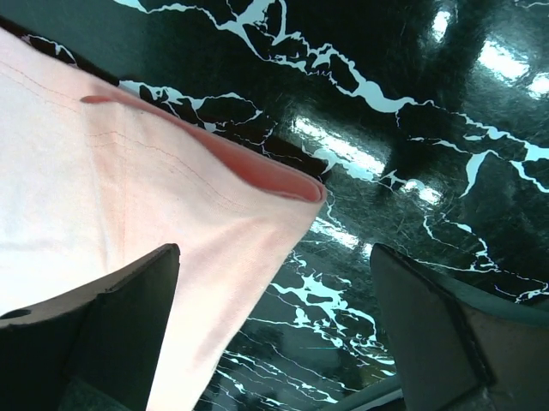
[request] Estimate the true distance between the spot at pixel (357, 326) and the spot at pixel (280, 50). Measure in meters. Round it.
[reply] roughly 0.18 meters
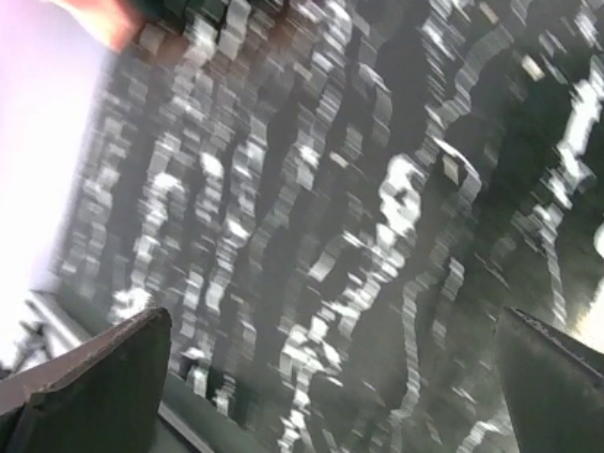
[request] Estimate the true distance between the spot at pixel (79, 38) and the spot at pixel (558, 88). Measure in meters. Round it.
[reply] roughly 0.66 meters
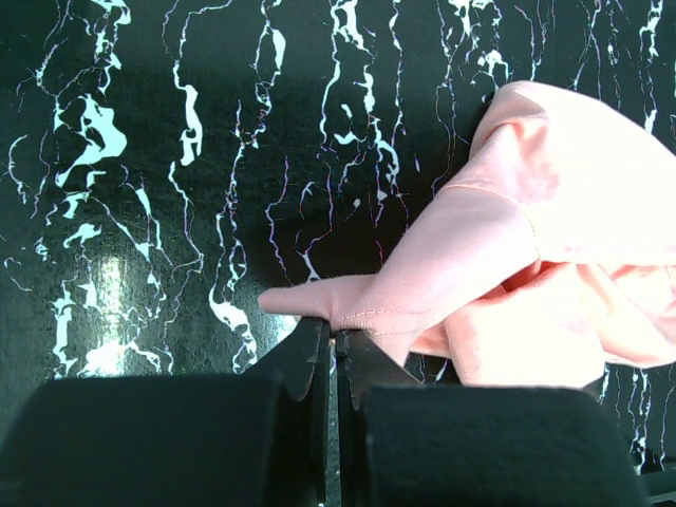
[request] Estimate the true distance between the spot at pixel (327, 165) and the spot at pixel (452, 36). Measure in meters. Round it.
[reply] roughly 0.15 meters
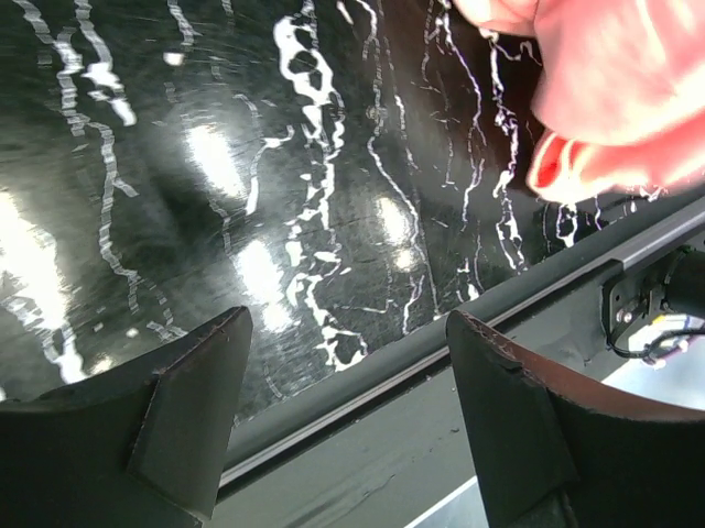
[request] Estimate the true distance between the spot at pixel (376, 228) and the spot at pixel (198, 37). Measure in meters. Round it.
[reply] roughly 0.14 meters
